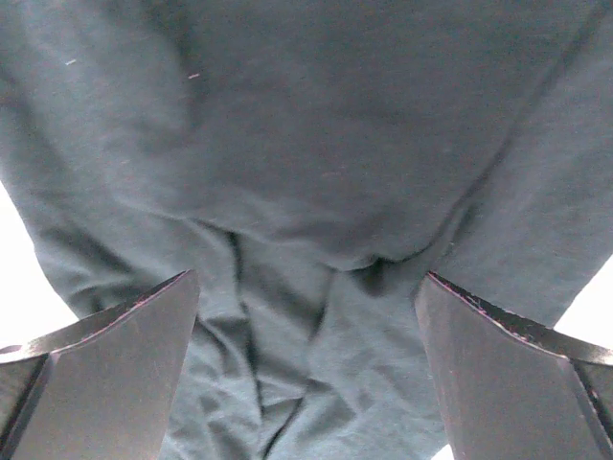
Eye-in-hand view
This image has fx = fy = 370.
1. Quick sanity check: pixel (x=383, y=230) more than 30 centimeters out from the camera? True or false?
False.
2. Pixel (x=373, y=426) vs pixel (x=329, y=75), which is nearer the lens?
pixel (x=329, y=75)
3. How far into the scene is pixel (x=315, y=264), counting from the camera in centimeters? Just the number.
18.9
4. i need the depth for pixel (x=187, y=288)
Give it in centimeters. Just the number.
13.9
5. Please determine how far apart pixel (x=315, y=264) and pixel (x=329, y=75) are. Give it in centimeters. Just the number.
9.0
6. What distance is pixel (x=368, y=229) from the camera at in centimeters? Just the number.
17.1
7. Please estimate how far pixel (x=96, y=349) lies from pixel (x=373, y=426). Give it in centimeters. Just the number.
23.3
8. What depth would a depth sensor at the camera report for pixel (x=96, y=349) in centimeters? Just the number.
8.0
